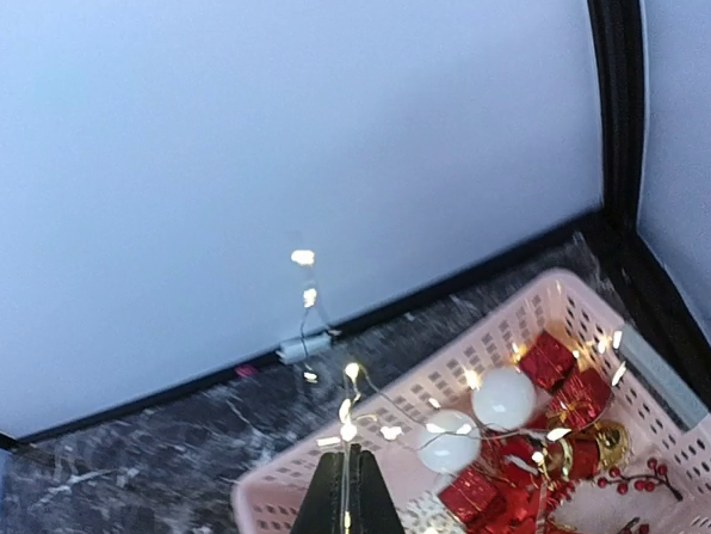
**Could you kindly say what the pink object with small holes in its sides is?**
It is a plastic basket.

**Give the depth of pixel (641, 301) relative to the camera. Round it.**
About 31 centimeters.

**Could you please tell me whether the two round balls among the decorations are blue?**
No, they are white.

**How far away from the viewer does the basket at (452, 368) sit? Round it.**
About 28 centimeters.

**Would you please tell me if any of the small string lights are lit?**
Yes, they are glowing.

